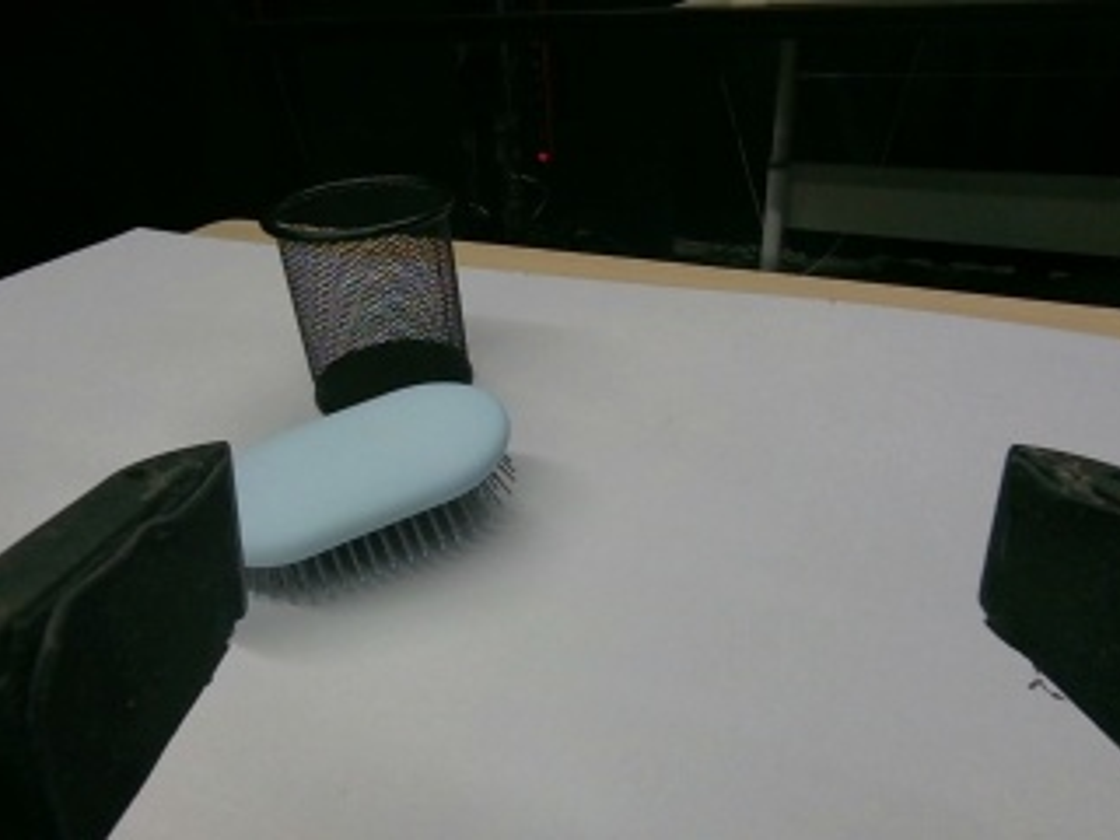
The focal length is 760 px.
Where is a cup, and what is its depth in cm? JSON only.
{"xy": [358, 229], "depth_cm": 31.8}
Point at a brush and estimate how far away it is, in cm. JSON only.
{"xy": [376, 484], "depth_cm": 26.1}
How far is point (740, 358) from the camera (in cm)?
40.0
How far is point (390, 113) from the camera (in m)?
1.72
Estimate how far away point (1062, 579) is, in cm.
7.5
